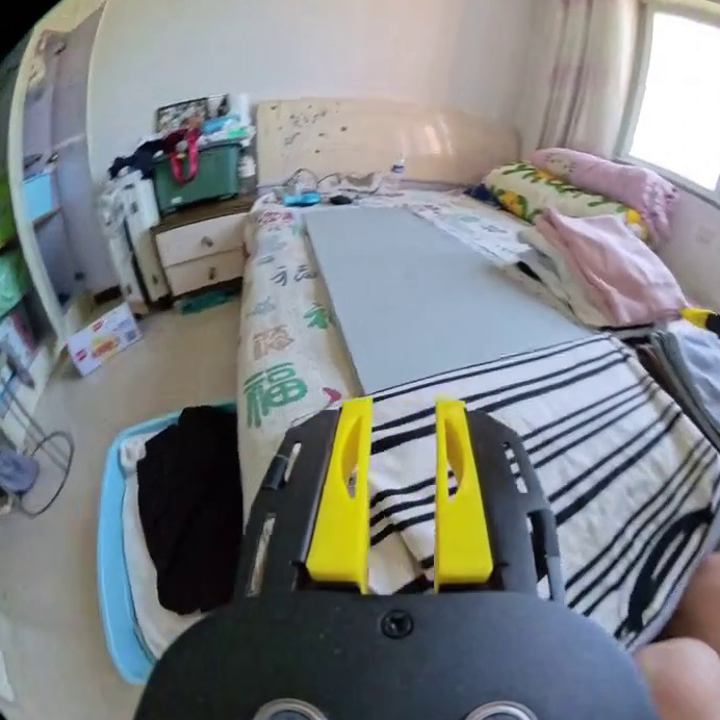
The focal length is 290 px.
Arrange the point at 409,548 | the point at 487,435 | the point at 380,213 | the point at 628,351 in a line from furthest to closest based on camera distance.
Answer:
the point at 380,213 > the point at 628,351 > the point at 409,548 > the point at 487,435

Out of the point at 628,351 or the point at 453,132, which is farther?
the point at 453,132

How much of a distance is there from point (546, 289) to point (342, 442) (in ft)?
2.238

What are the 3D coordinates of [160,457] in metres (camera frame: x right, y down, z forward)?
(-0.404, 0.177, 0.493)

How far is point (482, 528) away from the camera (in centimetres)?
6.1

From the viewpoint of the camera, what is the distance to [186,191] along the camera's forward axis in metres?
1.307

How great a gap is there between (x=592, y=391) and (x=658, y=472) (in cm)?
14.6

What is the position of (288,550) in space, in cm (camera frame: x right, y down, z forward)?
(-1.9, 4.6, 6.2)

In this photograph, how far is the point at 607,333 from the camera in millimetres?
435

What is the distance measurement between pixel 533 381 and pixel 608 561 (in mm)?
240

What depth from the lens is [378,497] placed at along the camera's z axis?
9.37 inches

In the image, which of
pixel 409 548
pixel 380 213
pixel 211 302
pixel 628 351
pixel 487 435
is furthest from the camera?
pixel 211 302

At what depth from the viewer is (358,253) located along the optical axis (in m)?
0.708

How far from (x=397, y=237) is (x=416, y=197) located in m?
0.912

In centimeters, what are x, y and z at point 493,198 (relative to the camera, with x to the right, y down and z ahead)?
(77.4, -101.6, 152.9)

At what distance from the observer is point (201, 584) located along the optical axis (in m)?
0.344

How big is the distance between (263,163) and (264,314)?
5.151 ft

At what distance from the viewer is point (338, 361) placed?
400 millimetres

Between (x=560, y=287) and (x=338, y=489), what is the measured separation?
698 millimetres

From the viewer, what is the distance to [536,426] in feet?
0.927

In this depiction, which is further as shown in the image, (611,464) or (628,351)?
(628,351)

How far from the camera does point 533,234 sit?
0.636 m

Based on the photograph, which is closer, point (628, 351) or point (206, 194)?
point (628, 351)
